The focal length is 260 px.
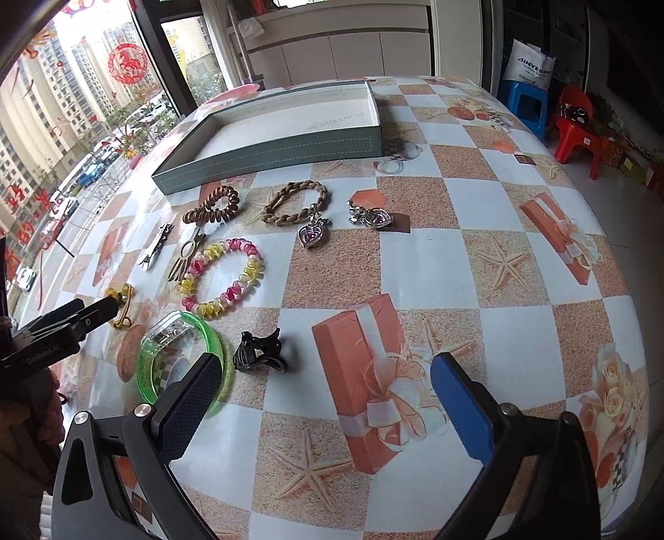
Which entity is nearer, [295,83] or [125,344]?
[125,344]

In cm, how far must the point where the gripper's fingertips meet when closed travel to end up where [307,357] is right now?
2.0

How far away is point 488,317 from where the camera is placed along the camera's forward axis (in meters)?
0.134

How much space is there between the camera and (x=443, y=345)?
13.2 centimetres

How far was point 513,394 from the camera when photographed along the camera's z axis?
0.107 m

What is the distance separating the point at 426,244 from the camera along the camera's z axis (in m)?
0.170

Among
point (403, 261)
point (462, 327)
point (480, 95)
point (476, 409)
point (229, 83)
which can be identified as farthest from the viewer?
point (229, 83)

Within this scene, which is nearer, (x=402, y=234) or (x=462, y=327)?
(x=462, y=327)

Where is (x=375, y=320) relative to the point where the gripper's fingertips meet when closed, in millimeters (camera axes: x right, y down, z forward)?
(29, -15, 20)

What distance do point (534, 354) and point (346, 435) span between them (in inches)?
4.85

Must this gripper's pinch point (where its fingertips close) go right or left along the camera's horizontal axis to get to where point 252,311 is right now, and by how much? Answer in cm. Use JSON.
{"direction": "left", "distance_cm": 5.0}

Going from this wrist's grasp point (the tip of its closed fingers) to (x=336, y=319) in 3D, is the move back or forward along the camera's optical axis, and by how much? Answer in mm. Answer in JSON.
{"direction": "forward", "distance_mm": 24}

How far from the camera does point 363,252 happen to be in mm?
177

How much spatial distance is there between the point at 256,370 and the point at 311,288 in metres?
0.064

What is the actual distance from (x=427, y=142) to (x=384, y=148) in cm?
5.4

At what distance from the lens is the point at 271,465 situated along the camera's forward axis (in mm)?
113

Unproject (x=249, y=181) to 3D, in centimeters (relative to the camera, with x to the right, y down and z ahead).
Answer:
(-8.2, -11.1, 25.4)

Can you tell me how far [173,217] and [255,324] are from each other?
18.9cm

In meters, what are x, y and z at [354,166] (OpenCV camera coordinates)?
(0.029, -0.115, 0.233)

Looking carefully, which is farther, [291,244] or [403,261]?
[291,244]

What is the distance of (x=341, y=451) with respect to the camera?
0.113 metres

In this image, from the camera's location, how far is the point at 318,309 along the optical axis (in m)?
0.160

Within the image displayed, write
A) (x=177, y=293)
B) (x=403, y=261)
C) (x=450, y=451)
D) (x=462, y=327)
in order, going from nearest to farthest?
(x=450, y=451)
(x=462, y=327)
(x=403, y=261)
(x=177, y=293)

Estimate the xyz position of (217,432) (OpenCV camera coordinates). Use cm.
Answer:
(-6.6, 9.1, 12.6)

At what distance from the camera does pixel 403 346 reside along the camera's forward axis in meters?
0.137

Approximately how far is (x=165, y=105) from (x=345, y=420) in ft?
4.873

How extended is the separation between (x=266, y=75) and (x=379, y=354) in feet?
5.713
